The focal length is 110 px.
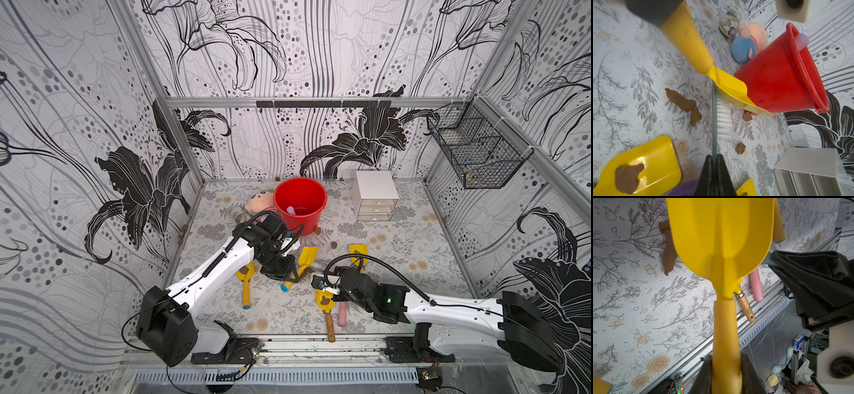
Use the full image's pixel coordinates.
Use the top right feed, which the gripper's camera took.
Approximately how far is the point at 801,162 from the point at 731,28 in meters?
0.462

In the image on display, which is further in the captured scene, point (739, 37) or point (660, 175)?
point (739, 37)

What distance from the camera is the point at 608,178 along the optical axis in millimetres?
120

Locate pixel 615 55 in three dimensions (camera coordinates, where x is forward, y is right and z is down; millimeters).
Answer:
(162, -174, -63)

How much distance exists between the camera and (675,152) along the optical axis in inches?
7.34

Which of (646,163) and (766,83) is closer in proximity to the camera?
(646,163)

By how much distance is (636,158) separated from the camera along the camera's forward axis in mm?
143

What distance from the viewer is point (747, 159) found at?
306 mm

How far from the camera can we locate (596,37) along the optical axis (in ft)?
0.496

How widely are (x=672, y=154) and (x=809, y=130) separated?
61.7 cm

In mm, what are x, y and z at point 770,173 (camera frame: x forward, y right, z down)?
(357, 144, 221)

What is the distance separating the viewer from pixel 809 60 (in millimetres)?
348

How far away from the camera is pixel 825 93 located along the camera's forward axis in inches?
12.44

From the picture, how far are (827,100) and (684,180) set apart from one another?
0.365m

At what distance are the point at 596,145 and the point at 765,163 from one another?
1.302 ft

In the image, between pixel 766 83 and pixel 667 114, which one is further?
pixel 766 83

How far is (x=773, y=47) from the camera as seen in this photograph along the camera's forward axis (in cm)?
25.5
